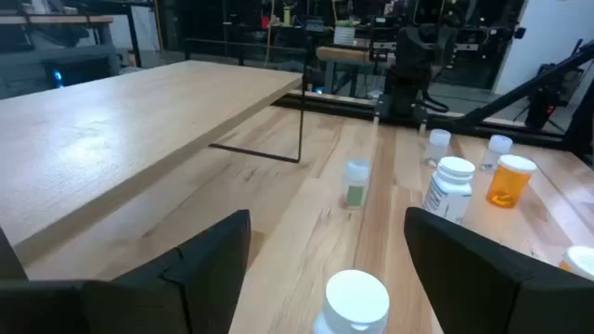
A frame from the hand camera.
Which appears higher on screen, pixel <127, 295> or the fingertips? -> the fingertips
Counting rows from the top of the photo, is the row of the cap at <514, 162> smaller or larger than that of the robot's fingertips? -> smaller
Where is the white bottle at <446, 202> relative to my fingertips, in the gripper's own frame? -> 164 millimeters right / 102 millimeters down / 226 millimeters forward
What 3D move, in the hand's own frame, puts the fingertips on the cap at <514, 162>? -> 285 millimeters right / 75 millimeters down / 295 millimeters forward
